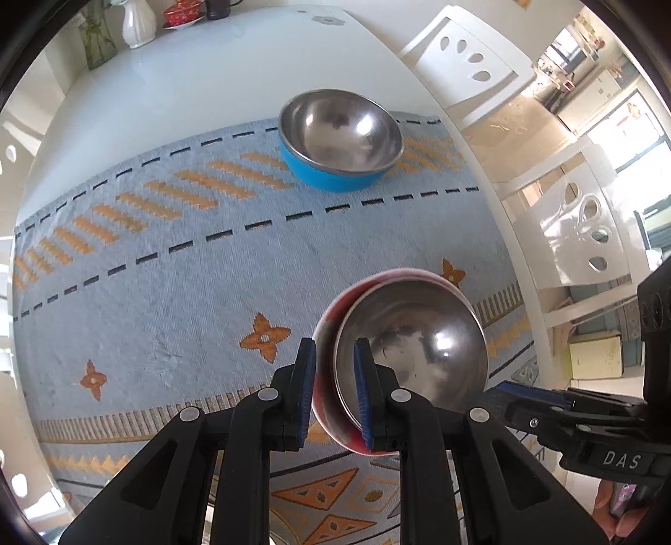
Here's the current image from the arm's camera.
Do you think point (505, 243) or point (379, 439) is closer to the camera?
point (379, 439)
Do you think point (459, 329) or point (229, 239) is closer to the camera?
point (459, 329)
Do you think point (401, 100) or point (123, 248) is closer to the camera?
point (123, 248)
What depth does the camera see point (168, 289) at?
20.0 cm
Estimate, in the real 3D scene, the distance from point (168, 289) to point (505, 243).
39.7 cm
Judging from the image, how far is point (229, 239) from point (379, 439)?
20.9 cm
